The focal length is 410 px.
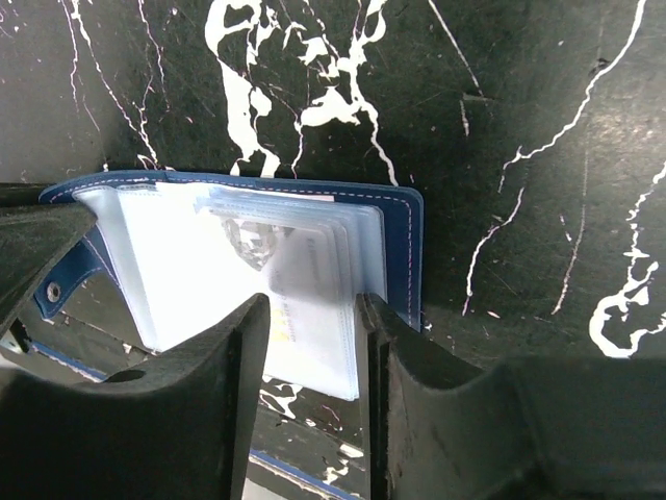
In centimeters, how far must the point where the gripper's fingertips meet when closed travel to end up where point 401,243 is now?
3.9

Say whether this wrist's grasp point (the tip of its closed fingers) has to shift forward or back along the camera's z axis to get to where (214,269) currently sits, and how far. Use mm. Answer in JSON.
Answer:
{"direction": "forward", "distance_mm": 24}

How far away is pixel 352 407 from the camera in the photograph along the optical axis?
215mm

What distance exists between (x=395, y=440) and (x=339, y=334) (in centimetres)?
8.6

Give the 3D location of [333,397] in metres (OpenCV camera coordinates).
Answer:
(0.000, 0.076, 0.216)

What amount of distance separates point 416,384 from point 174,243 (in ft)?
0.459

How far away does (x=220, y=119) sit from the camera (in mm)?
139

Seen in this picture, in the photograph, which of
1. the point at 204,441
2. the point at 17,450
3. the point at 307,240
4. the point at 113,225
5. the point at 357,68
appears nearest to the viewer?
the point at 17,450

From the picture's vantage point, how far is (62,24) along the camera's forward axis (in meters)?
0.140

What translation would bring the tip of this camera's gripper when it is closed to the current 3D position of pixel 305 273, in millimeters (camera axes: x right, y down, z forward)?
(-3, -9, 6)

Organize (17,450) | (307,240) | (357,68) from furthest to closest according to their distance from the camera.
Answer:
(307,240)
(357,68)
(17,450)

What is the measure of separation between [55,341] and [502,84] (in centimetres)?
36.3

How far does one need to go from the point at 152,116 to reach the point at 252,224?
54mm

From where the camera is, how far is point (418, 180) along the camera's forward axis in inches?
4.96

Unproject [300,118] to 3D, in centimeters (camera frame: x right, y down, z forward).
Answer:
(-1.0, -4.2, 12.8)

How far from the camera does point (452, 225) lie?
5.14 inches

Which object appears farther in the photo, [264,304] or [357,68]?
[264,304]

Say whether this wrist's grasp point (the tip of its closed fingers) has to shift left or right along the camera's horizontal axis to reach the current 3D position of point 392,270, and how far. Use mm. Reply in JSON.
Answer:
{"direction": "right", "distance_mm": 29}

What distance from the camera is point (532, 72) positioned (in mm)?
98

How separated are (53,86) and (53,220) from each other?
52mm

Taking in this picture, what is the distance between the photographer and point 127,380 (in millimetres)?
69

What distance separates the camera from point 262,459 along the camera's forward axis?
301mm

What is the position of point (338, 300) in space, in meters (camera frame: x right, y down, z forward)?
(0.002, 0.018, 0.157)

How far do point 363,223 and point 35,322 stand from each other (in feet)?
1.024

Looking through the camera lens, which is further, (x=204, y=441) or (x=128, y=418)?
(x=204, y=441)

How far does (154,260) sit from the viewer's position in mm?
186

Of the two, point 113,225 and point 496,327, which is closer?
point 496,327
